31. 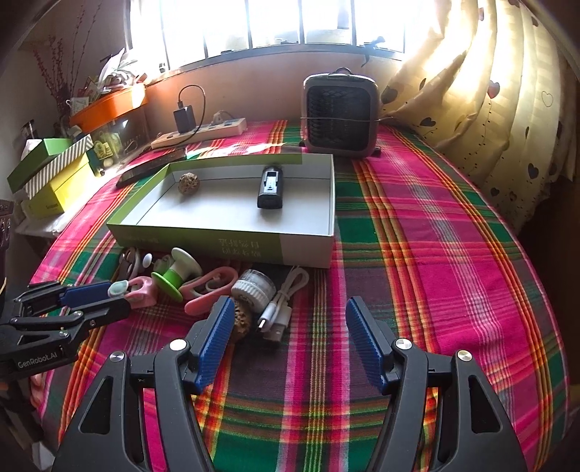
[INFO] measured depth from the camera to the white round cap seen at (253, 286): 14.0 cm.
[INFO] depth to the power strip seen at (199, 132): 45.0 cm.
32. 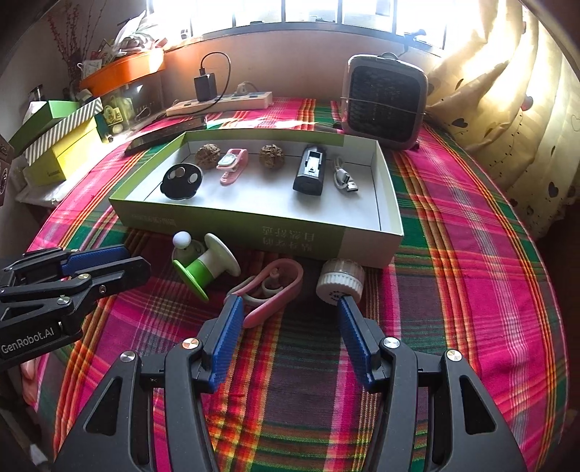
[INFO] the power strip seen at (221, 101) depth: 39.6 cm.
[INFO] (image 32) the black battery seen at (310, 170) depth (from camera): 19.1 cm.
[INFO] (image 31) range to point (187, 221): 23.3 cm.
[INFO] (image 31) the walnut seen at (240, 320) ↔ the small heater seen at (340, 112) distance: 29.3 cm.
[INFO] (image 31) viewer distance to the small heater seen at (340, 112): 27.3 cm.
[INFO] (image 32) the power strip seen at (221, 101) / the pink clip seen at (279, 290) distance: 44.9 cm.
